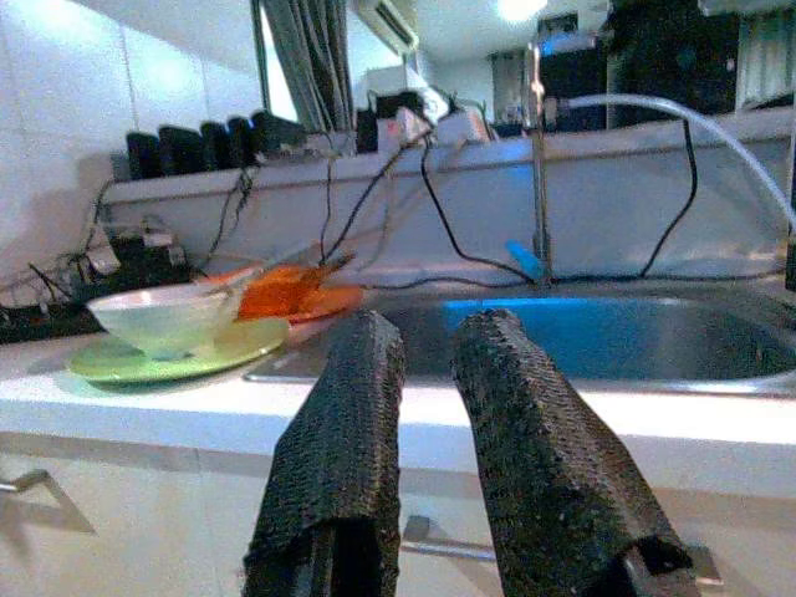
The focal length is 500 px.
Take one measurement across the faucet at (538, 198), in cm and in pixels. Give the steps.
Actual size ≈ 34.8 cm
Endpoints: (531, 42), (542, 285)
Size in the image = √((542 − 531)² + (285 − 42)²) = 243 px
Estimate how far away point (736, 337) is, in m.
0.568
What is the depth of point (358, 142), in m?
0.939
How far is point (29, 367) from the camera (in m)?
0.580
